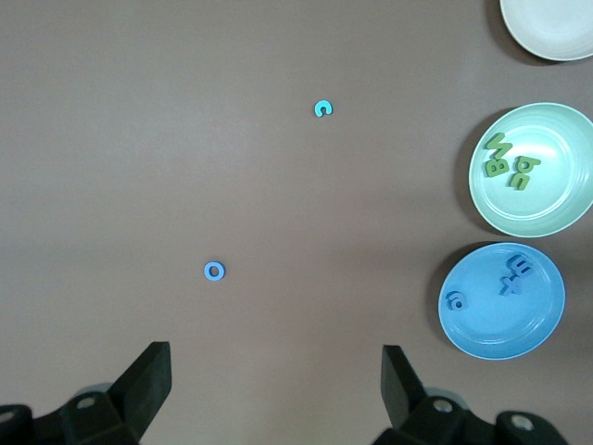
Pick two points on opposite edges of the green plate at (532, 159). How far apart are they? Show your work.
True size ≈ 19.6 cm
Opposite edges: (530, 104), (530, 236)
Apparent size = 236 - 104 = 132 px
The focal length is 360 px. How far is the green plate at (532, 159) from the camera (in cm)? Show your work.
Distance = focal length * true size / apparent size = 360 * 19.6 / 132 = 53.5 cm
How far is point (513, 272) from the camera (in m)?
0.570
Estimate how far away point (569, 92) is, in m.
0.528
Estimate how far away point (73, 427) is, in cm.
9.8
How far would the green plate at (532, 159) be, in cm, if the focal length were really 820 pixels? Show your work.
Distance = focal length * true size / apparent size = 820 * 19.6 / 132 = 121.8 cm
